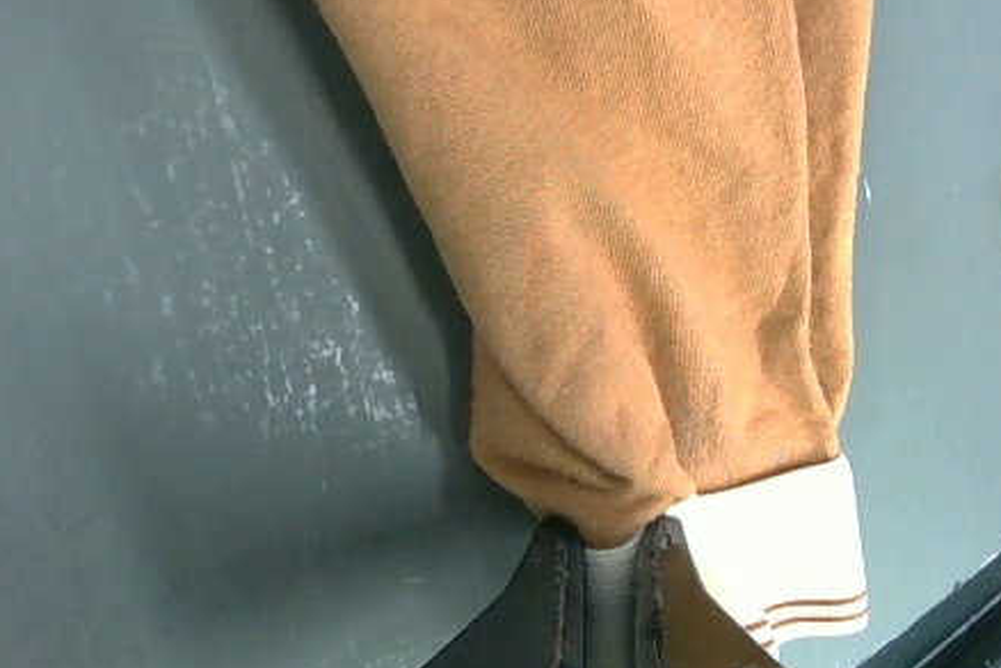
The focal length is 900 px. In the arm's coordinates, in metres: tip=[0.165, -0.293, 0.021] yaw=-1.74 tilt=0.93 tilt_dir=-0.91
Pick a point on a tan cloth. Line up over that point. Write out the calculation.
Tan cloth: at (609, 65)
Where the gripper would land: (566, 518)
Gap right in the picture ≈ -0.004 m
Gap up in the picture ≈ 0.073 m
Picture right, in the arm's axes = (cos(yaw), sin(yaw)) = (cos(-1.74), sin(-1.74)) = (-0.168, -0.986)
Picture up, in the arm's axes = (-sin(yaw), cos(yaw)) = (0.986, -0.168)
Move = gap right × picture right + gap up × picture up = -0.004 × (-0.168, -0.986) + 0.073 × (0.986, -0.168) = (0.073, -0.008) m
Goal = tip + move = (0.165, -0.293) + (0.073, -0.008) = (0.238, -0.301) m
Distance to move = √(0.073² + (-0.008)²) = 0.073 m
Lined up before moving (within 0.02 m)? 0.073 ≥ 0.02, so no
